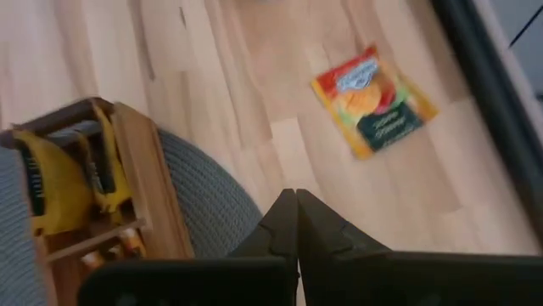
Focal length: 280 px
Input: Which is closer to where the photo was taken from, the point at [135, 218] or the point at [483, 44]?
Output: the point at [135, 218]
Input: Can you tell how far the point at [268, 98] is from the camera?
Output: Its depth is about 226 mm.
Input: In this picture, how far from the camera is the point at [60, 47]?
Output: I'd say 255 mm.
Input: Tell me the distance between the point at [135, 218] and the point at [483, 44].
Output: They're about 271 mm apart.
